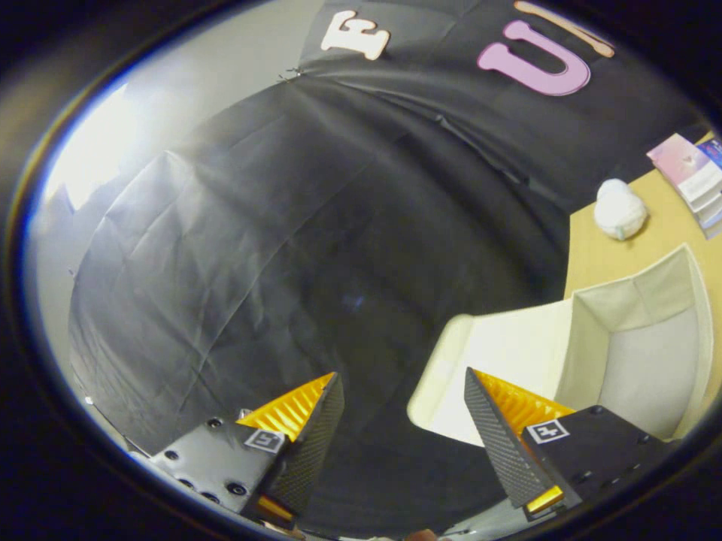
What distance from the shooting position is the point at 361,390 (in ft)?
1.486

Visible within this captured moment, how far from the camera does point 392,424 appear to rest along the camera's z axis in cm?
43.1

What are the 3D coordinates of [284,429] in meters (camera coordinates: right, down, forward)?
(-0.034, 0.070, 0.075)

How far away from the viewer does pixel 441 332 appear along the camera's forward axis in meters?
0.511

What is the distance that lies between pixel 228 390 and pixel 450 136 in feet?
3.522

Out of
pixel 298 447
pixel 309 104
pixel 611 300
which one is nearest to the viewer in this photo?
pixel 298 447

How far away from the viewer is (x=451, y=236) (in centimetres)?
58.9

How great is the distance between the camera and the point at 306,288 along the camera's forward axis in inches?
20.16

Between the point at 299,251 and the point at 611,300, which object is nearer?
the point at 611,300

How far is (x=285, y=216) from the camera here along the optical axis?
556mm

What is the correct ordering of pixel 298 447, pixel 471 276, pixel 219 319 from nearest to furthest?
pixel 298 447, pixel 219 319, pixel 471 276

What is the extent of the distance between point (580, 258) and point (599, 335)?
357 mm

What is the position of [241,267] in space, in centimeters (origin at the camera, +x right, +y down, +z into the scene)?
(-27.6, -1.1, 51.8)

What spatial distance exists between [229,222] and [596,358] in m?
0.804

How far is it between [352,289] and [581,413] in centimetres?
48.5

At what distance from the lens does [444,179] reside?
2.131ft

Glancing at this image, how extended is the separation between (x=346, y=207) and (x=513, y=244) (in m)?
0.496

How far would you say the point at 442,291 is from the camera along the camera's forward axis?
21.38 inches

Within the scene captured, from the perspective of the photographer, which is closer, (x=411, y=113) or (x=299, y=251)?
(x=299, y=251)

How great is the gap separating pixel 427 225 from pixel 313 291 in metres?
0.330

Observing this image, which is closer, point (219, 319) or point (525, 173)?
point (219, 319)

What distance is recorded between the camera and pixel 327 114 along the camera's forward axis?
0.659m

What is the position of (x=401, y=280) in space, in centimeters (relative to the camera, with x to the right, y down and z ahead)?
(8.8, 2.6, 54.0)
